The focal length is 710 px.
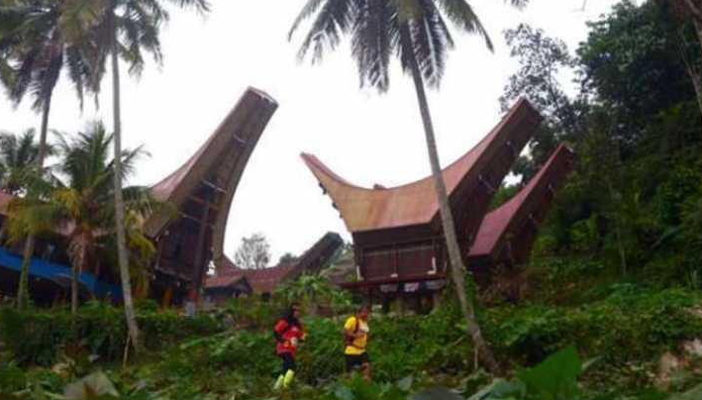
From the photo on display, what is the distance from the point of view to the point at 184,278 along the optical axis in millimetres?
21607

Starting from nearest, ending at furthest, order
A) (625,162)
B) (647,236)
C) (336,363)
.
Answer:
(336,363) < (647,236) < (625,162)

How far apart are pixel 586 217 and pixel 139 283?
13417 millimetres

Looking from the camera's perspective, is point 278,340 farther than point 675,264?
No

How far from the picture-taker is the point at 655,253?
56.0 ft

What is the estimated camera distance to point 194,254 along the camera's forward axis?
21890 millimetres

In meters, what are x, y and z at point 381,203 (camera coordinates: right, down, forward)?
(0.80, 0.09, 18.55)

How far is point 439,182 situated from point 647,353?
4.56 metres

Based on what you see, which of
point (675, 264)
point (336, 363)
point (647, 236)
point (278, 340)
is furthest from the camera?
point (647, 236)

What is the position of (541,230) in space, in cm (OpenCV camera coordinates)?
(634, 101, 2351)

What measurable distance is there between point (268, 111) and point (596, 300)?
36.5 feet

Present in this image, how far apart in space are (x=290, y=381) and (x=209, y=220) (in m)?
14.3

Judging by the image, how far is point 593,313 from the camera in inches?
418

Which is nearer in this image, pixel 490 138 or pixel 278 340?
pixel 278 340

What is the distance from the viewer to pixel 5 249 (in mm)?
19791

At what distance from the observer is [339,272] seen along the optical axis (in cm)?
2630

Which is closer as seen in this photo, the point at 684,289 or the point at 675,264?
the point at 684,289

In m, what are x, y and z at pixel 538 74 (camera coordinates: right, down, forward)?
(6.92, -4.63, 26.04)

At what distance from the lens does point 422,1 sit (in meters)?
13.2

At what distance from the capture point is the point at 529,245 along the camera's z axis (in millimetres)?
20669

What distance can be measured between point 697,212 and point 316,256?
546 inches

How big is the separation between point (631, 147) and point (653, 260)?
5.86 m

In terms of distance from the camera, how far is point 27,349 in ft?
51.7
